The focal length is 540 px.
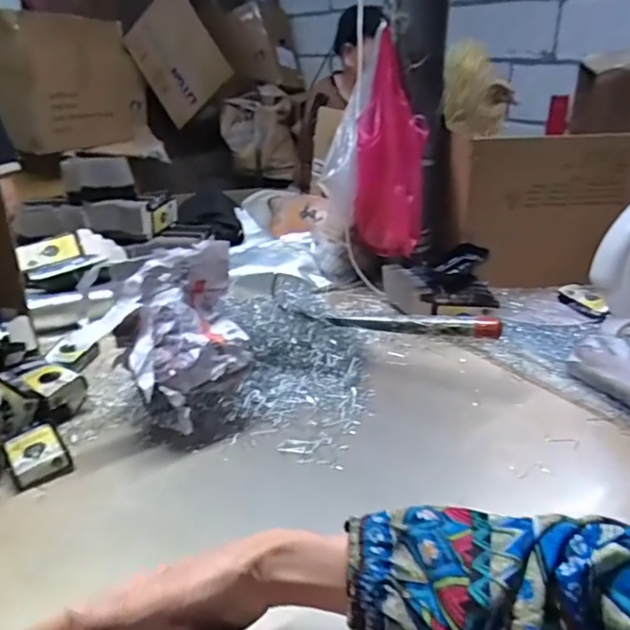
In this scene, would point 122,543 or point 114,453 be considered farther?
point 114,453

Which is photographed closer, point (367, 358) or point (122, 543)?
point (122, 543)

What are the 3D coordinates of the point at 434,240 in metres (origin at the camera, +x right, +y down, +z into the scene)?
(0.210, -0.130, 0.958)

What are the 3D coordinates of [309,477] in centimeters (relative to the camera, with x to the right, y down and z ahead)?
(-0.6, 16.8, 56.2)

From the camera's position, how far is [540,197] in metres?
0.921

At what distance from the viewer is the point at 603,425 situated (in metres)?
0.617

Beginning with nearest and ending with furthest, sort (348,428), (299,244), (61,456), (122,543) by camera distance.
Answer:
(122,543), (61,456), (348,428), (299,244)

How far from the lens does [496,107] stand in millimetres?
1479

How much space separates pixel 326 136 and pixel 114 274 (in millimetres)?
824

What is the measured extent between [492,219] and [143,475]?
698 mm

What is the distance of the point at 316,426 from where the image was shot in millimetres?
625

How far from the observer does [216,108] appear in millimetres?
2599

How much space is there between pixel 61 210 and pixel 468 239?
729 millimetres

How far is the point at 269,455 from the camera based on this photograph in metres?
0.582

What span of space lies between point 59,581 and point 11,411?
219 millimetres

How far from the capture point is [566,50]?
84.99 inches

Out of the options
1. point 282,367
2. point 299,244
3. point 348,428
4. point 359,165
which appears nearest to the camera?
point 348,428

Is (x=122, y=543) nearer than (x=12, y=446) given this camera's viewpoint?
Yes

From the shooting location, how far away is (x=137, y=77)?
2614 millimetres

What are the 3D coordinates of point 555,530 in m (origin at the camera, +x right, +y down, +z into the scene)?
(0.149, 0.133, 0.337)

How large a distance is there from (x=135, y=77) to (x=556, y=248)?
2.277m

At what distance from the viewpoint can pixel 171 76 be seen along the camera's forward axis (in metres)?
2.557

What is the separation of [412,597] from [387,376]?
0.387 m
